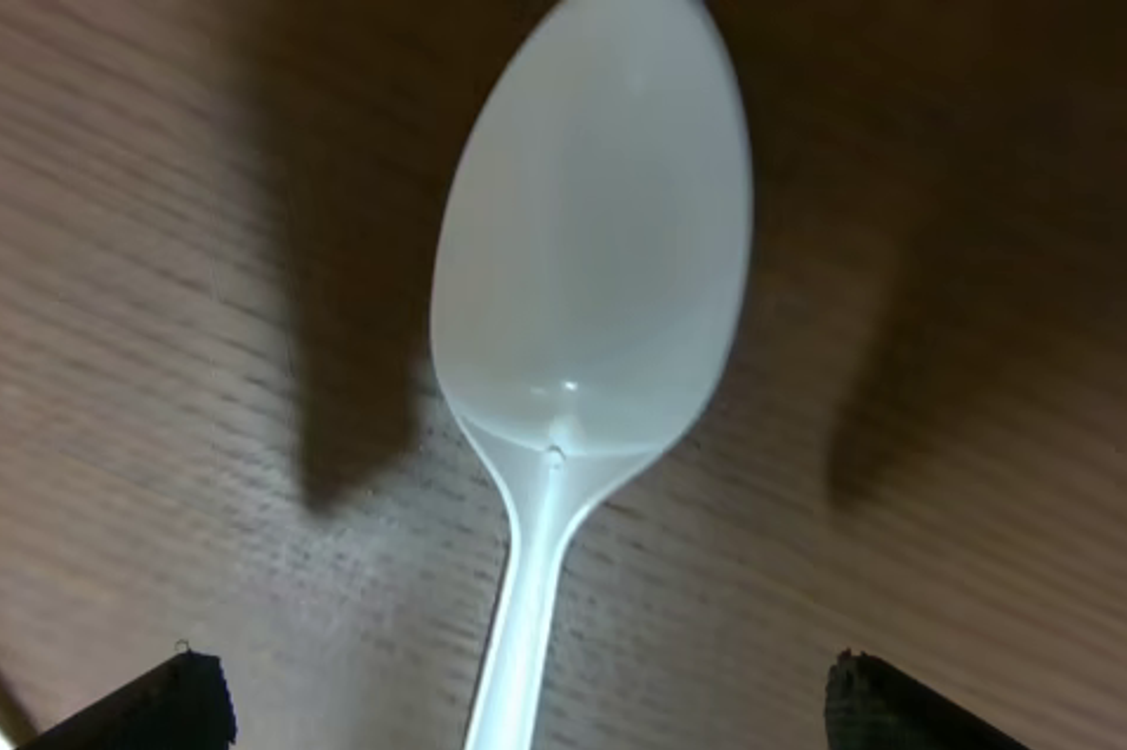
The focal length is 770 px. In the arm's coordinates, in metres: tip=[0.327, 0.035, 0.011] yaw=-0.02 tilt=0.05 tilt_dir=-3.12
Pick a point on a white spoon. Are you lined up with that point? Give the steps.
White spoon: pixel (581, 260)
Going straight down, the gripper lands at: (517, 577)
Offset right in the image ≈ 0.007 m
Offset up in the image ≈ 0.050 m
Image right, in the arm's axes = (cos(yaw), sin(yaw)) = (cos(-0.02), sin(-0.02)) = (1.000, -0.020)
Image up, in the arm's axes = (-sin(yaw), cos(yaw)) = (0.020, 1.000)
Move = offset right × image right + offset up × image up = 0.007 × (1.000, -0.020) + 0.050 × (0.020, 1.000) = (0.008, 0.050) m
Target = tip + move = (0.327, 0.035) + (0.008, 0.050) = (0.335, 0.085) m
Length of the move = √(0.008² + 0.050²) = 0.051 m
Lined up (within 0.02 m)? 0.051 ≥ 0.02, so no
